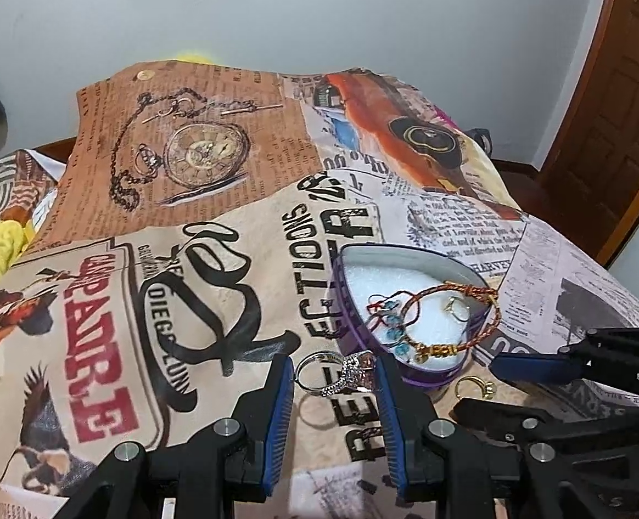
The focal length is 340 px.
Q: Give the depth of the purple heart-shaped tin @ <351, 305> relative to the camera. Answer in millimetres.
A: 169 millimetres.
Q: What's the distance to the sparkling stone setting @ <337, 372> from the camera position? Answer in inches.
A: 6.7 inches.
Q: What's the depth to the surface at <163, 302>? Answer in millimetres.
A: 204 millimetres.
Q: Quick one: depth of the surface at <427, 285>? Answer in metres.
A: 0.201 metres.
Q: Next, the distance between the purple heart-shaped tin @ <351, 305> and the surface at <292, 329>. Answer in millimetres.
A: 41 millimetres.
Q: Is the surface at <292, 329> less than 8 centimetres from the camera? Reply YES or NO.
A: NO.
